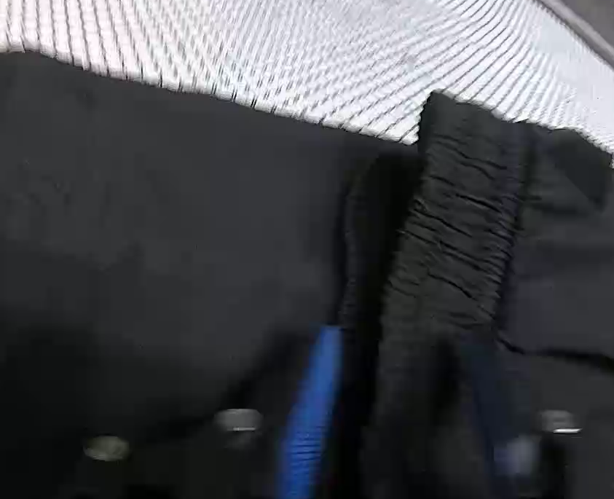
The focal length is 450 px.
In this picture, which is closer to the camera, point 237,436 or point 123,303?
point 237,436

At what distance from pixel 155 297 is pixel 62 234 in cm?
4.7

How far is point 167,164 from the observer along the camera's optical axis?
179 millimetres

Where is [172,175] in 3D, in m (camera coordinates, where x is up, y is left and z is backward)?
(0.029, 0.055, -0.176)

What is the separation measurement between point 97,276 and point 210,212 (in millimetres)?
49

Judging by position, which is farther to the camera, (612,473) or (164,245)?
(164,245)

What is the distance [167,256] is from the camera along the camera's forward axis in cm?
15.8

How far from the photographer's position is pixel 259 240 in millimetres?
167

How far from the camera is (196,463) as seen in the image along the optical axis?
0.075m

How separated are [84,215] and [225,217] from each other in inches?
2.24

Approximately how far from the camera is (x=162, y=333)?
0.461ft

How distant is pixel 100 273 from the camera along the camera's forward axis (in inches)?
5.91

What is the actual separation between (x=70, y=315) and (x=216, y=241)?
0.060 meters

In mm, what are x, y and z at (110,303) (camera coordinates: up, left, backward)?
(-19, 68, -145)

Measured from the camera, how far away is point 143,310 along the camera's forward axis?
0.474 ft

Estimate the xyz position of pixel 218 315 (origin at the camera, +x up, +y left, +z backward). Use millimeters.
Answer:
(-22, 30, -146)

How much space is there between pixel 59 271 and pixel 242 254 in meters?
0.069

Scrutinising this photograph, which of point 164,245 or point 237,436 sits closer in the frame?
point 237,436

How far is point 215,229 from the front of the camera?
16.7cm

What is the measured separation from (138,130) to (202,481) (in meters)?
0.156

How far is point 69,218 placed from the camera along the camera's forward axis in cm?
15.8
